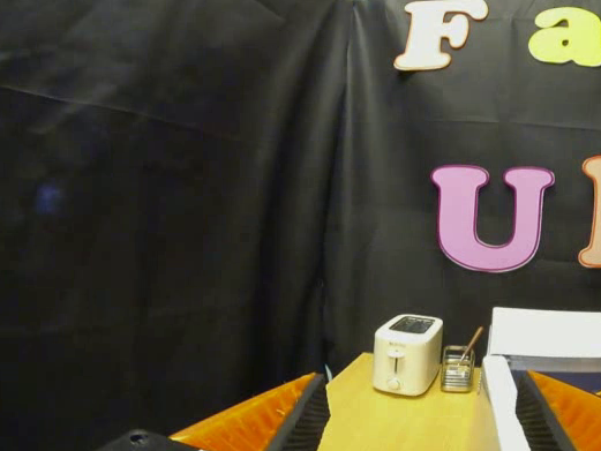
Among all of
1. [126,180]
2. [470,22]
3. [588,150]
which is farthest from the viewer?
[470,22]

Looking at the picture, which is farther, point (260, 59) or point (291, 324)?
point (291, 324)

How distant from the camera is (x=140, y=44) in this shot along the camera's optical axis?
0.54m

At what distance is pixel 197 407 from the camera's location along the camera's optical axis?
0.66m

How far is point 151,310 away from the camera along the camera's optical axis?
0.61 metres

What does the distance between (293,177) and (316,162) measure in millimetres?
82

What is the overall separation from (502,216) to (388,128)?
407mm

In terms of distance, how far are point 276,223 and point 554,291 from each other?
69.7 cm

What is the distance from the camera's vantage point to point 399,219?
925mm

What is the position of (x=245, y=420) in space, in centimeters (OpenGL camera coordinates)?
(-2.5, -7.6, -11.3)

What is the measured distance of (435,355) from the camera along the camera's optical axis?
0.71 meters

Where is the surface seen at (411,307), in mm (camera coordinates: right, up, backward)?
(281, -248, -916)

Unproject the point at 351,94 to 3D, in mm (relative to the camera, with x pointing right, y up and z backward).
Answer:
(130, 435, -1014)

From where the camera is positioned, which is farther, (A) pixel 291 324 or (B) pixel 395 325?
(A) pixel 291 324

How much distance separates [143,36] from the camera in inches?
21.22

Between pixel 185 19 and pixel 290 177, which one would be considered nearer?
pixel 185 19

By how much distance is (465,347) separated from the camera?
2.339 ft

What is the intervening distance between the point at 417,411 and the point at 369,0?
4.388 feet

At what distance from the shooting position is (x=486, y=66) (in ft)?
2.63

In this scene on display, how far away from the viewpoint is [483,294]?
0.81m

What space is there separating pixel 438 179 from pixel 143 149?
0.68 m

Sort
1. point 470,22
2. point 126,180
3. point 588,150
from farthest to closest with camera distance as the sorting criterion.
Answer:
1. point 470,22
2. point 588,150
3. point 126,180

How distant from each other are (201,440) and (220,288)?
2.138 feet
